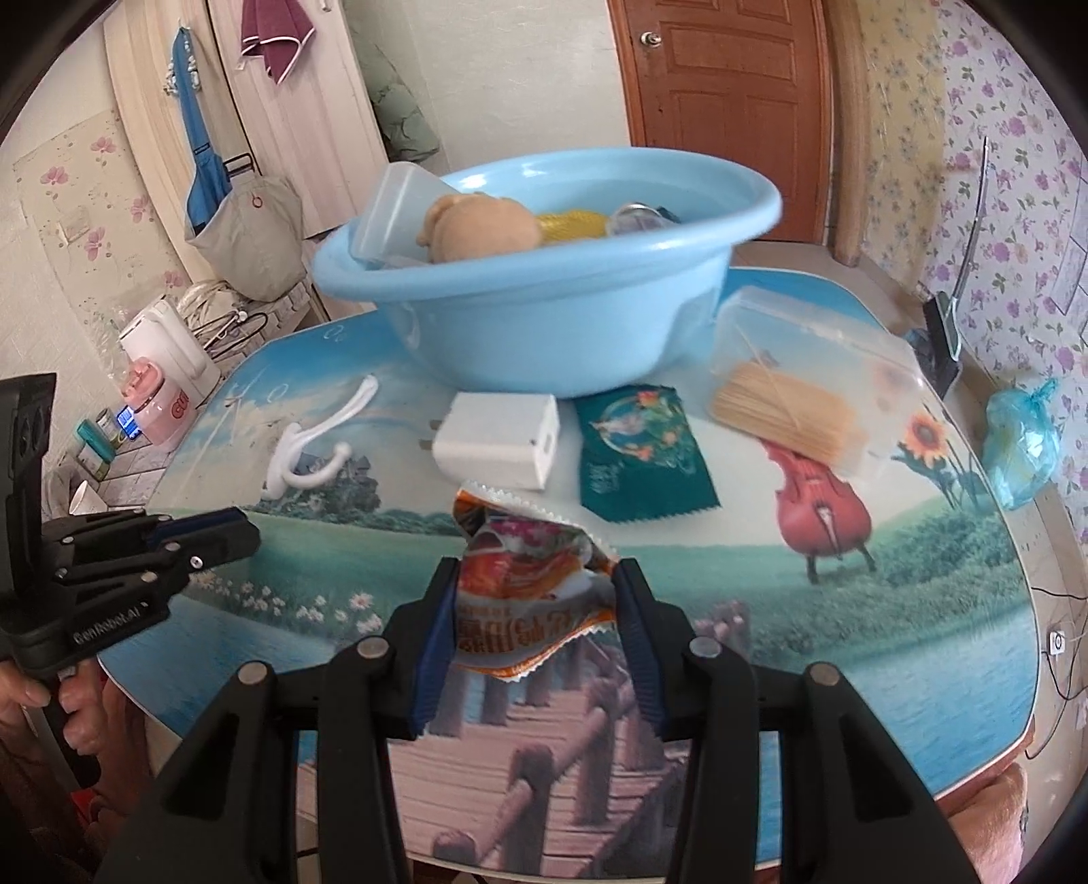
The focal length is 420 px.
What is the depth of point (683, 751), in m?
0.100
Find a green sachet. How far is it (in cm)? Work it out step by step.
Position in the image: (644, 468)
Opposite edges: (580, 463), (696, 443)
Size in pixels = √((696 − 580)² + (463 − 443)²) = 118 px
True size ≈ 4.9 cm
Depth = focal length × true size ÷ size in pixels = 420 × 4.9 ÷ 118 = 17.4 cm
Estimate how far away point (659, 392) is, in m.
0.192
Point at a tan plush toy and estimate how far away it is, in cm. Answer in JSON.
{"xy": [462, 225], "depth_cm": 13.8}
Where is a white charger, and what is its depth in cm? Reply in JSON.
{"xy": [500, 440], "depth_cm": 16.4}
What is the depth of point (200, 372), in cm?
55.1
